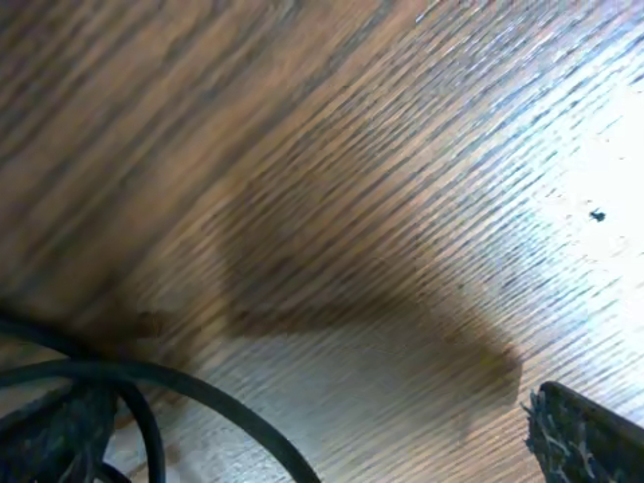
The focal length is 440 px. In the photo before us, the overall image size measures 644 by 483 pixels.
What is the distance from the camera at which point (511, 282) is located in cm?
9.0

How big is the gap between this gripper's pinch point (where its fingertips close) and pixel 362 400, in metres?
0.011

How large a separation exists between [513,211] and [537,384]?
0.146 ft

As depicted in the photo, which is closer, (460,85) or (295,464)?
(460,85)

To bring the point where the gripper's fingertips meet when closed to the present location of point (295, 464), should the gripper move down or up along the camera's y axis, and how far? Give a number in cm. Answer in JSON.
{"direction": "down", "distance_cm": 2.0}

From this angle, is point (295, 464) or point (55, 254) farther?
point (295, 464)

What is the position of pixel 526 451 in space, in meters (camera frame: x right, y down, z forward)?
(0.052, 0.053, 0.109)

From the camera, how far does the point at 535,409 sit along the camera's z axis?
3.68 inches

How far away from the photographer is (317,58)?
7.3cm

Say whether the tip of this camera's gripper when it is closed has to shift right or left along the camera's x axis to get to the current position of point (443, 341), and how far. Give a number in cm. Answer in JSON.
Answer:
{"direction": "right", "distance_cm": 2.6}

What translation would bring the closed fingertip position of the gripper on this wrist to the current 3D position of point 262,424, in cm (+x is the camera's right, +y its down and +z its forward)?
(-1.5, 0.8, 0.8)

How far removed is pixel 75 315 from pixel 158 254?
0.023 m

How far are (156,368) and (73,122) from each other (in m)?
0.053

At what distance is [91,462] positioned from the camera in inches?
3.44

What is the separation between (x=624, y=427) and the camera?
70 millimetres

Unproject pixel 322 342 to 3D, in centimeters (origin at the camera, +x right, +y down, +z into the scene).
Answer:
(0.0, 2.2, 9.4)

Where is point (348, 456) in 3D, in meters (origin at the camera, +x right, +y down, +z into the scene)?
(0.007, 0.053, 0.107)

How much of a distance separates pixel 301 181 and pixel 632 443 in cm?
6.8

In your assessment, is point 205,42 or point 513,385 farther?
point 513,385

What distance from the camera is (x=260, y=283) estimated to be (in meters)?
0.088

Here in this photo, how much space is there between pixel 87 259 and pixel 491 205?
79mm

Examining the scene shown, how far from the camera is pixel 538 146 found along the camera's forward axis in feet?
0.261

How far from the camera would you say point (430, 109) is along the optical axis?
0.077 meters

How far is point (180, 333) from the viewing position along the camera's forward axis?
92mm

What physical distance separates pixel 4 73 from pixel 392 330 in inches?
3.37
